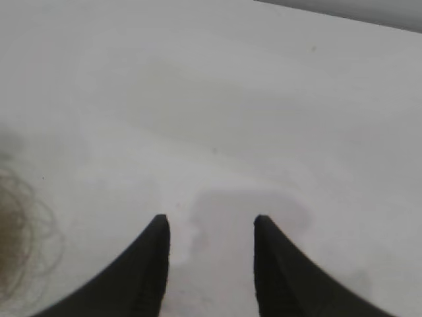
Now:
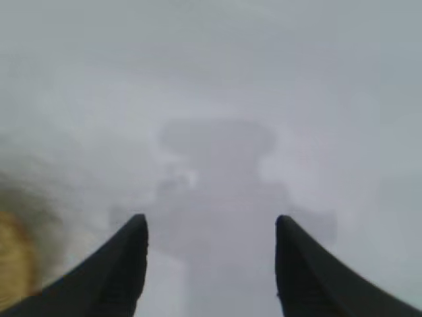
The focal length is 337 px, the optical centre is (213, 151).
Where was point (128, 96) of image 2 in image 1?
[126, 166]
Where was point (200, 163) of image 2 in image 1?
[188, 234]
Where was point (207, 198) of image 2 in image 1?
[193, 272]
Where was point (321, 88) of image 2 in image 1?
[311, 163]
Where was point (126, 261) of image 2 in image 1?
on the gripper
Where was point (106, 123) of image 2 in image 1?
[103, 192]
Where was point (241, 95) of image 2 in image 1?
[232, 167]
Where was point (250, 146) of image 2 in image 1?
[240, 219]
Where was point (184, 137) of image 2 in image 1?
[174, 206]
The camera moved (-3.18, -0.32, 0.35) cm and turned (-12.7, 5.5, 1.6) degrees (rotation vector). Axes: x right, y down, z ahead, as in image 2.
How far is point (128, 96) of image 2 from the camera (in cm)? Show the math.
Same point in image 1: (126, 166)
Lens distortion: small
Without the rotation = (126, 166) rotated by (12.7, -5.5, -1.6) degrees = (88, 93)
Shift in x = 88 - 128 = -40 px
Pixels from centre = 88 - 213 = -125 px
Depth = (focal length * move right - pixels from centre * move ahead) / shift = (337 * (-3.18) - (-125) * 0.35) / (-40) = (-1071.66 - (-43.75)) / (-40) = -1027.91 / (-40) = 25.7 cm
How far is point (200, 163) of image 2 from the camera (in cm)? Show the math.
Same point in image 1: (188, 234)
Lens distortion: small
Without the rotation = (188, 234) rotated by (12.7, -5.5, -1.6) degrees = (157, 159)
Shift in x = 157 - 200 = -43 px
Pixels from centre = 157 - 213 = -56 px
Depth = (focal length * move right - pixels from centre * move ahead) / shift = (337 * (-3.18) - (-56) * 0.35) / (-43) = (-1071.66 - (-19.6)) / (-43) = -1052.06 / (-43) = 24.5 cm
